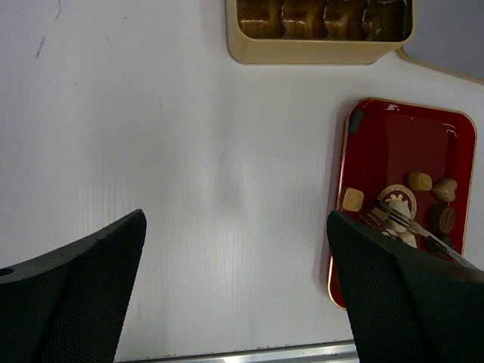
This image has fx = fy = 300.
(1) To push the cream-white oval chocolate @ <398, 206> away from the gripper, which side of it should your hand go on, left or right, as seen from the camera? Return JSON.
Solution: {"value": "left"}
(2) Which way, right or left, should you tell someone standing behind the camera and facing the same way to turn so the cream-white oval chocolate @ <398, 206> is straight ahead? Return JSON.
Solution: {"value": "right"}
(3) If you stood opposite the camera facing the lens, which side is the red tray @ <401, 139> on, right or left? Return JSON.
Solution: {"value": "left"}
